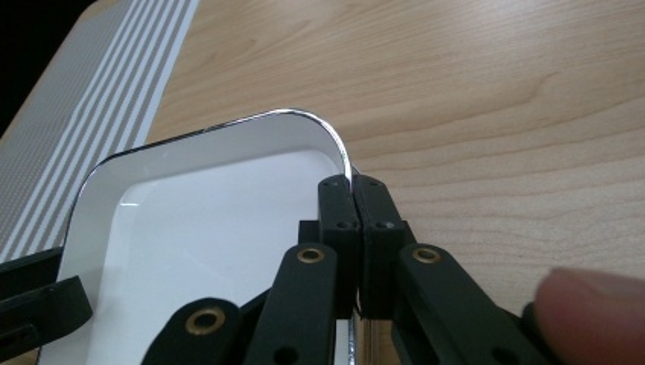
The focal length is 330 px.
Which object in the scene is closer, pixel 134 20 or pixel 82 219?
pixel 82 219

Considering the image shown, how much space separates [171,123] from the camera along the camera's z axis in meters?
0.26

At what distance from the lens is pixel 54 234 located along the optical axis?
267mm

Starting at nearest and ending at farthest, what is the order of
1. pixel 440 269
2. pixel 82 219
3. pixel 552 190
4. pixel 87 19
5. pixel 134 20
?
pixel 440 269
pixel 552 190
pixel 82 219
pixel 134 20
pixel 87 19

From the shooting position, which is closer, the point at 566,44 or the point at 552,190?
the point at 552,190

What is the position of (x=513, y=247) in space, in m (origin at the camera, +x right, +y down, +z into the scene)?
(0.070, 0.024, 0.121)

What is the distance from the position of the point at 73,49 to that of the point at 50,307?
0.49 metres

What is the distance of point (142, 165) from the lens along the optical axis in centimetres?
18.3

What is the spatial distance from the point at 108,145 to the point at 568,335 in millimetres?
340

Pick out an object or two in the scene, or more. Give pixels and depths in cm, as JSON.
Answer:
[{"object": "tray", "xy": [206, 206], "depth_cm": 17.4}]

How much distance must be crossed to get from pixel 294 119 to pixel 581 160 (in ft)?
0.37

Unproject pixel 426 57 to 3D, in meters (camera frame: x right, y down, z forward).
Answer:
(0.057, -0.068, 0.178)

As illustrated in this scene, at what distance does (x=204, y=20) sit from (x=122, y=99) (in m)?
0.11

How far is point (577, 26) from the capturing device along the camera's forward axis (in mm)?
148

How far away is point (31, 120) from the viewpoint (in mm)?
418

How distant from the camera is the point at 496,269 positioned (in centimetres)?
12.0

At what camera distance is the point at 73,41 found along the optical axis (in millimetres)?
493

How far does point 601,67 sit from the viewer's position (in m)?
0.14
